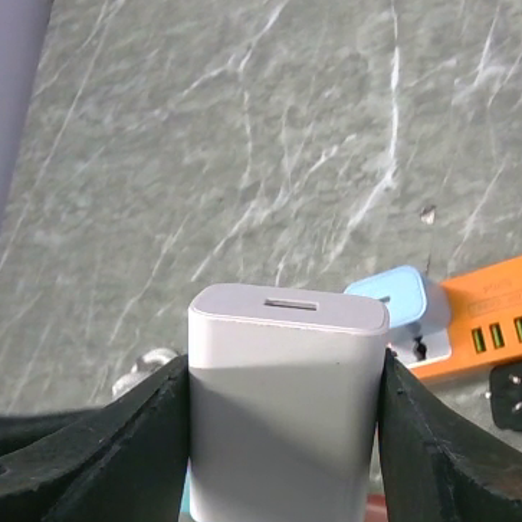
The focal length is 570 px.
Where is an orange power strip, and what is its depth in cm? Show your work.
Pixel: (512, 308)
Endpoints: (478, 271), (498, 362)
Apparent size = sqrt((498 - 478)**2 + (362 - 271)**2) = 93 px
Actual size ~ 4.8 cm
Depth = focal length * actual size / apparent size = 570 * 4.8 / 93 = 29.4 cm
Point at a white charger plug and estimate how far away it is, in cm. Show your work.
Pixel: (285, 361)
Endpoints: (190, 402), (374, 422)
Apparent size = sqrt((374 - 190)**2 + (422 - 402)**2) = 185 px
Actual size ~ 4.3 cm
Depth = focal length * actual size / apparent size = 570 * 4.3 / 185 = 13.2 cm
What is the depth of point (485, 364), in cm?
29.0
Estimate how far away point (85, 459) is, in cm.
8.3
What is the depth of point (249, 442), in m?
0.13
